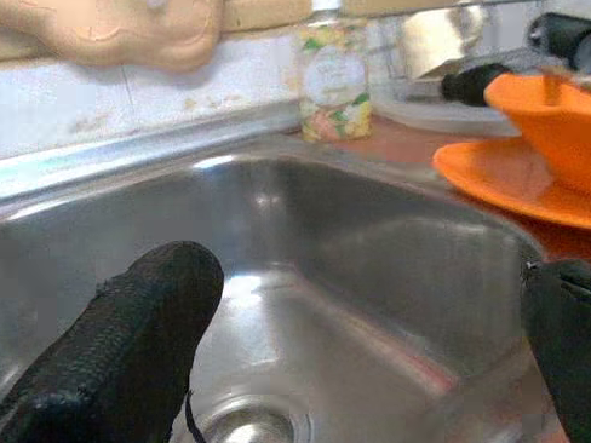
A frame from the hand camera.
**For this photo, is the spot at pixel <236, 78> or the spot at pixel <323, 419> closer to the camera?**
the spot at pixel <323, 419>

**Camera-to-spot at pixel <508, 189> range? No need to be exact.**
296 mm

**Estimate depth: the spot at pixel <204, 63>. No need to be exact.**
546 mm

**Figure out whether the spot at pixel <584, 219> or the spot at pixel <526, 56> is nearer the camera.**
the spot at pixel <584, 219>

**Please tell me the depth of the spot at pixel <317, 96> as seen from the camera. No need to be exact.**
496 mm

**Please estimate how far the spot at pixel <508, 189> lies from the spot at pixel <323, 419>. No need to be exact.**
225 mm

